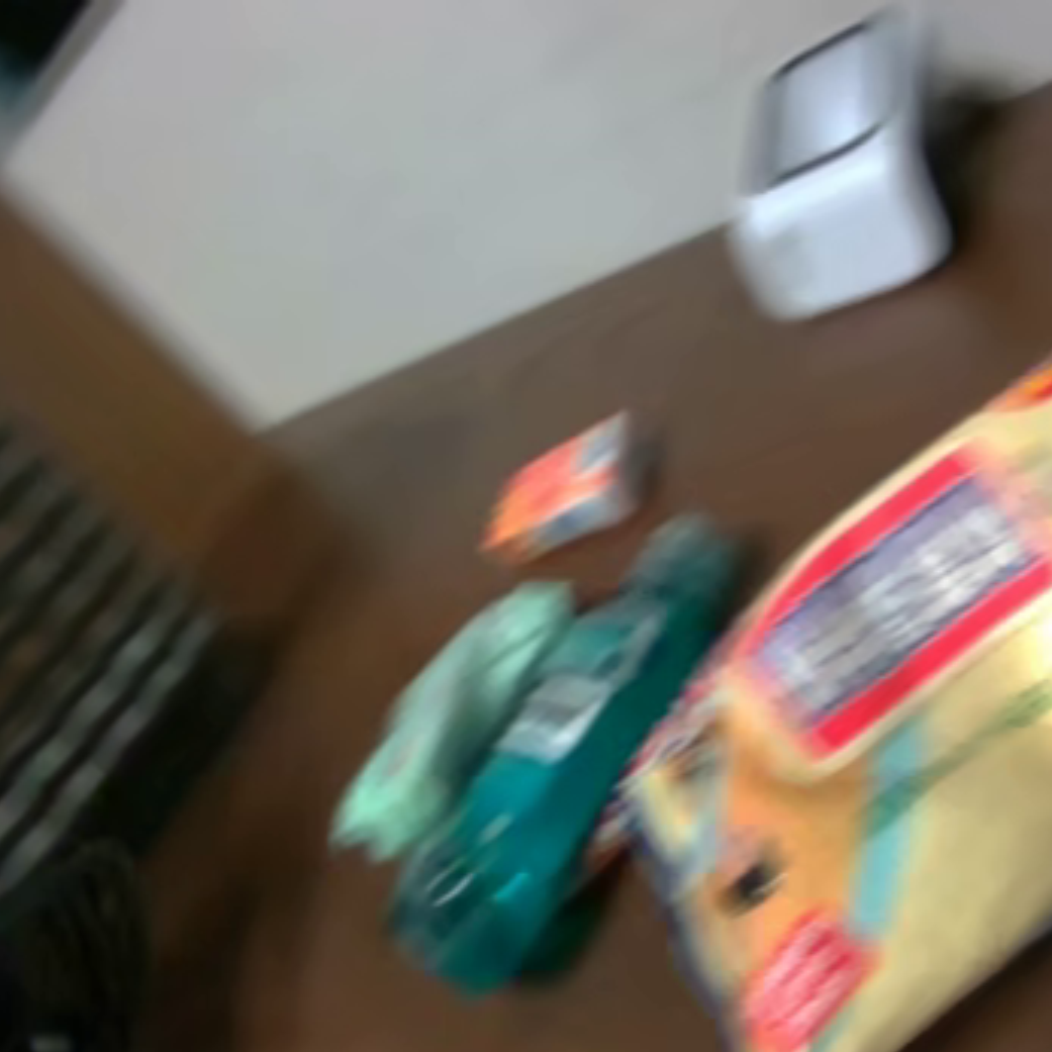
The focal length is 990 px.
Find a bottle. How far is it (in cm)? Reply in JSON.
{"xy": [492, 874], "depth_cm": 29.4}
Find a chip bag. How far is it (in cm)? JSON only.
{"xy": [1038, 647], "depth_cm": 23.7}
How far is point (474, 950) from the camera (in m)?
0.286
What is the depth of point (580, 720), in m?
0.314
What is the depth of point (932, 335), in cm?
42.4
